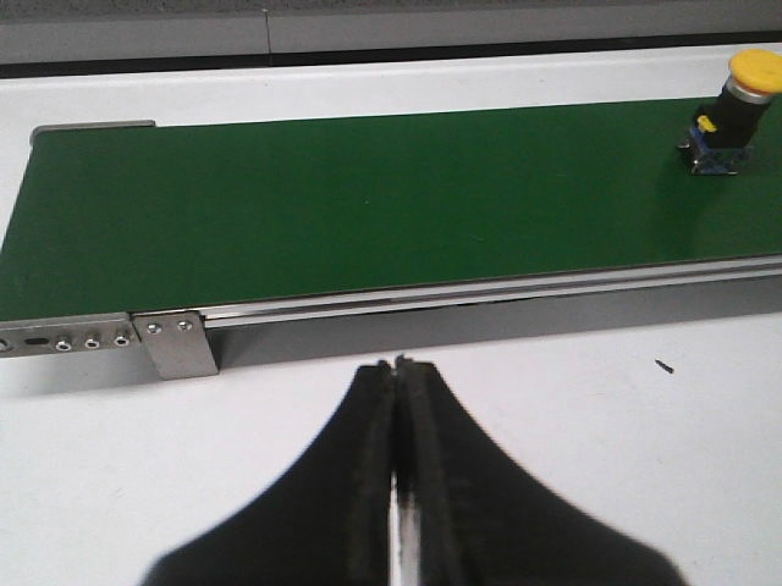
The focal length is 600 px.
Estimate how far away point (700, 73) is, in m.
0.60
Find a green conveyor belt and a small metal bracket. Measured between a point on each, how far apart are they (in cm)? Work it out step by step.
Green conveyor belt: pixel (186, 216), depth ≈ 36.0 cm
Small metal bracket: pixel (172, 336), depth ≈ 33.2 cm
Offset in the image plane ≈ 6.8 cm
Depth offset = 36.0 - 33.2 = 2.8 cm
Straight-line distance = √(offset in the image plane² + depth offset²) = √(6.8² + 2.8²) = 7.4 cm
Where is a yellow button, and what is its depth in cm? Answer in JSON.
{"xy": [755, 67], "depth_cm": 35.7}
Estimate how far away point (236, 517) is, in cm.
6.7
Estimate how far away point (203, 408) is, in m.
0.36
